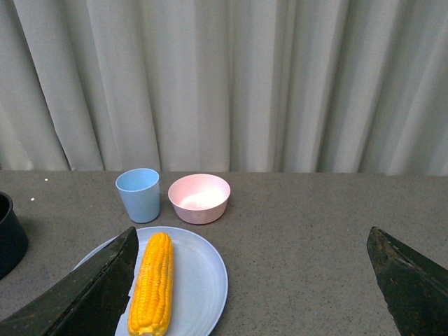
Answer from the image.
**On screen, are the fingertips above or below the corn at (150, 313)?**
above

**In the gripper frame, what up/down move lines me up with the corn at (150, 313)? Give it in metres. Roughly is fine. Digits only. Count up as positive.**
-0.23

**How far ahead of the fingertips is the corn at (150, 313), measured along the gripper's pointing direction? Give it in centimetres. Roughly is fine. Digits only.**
12

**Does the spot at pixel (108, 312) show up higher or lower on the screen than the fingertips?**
lower

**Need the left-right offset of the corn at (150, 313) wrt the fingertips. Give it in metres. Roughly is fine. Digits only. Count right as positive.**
-0.09

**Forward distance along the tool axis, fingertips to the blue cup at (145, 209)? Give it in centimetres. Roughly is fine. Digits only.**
33

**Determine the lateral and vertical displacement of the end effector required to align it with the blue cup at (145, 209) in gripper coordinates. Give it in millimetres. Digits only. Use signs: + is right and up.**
-153, -245

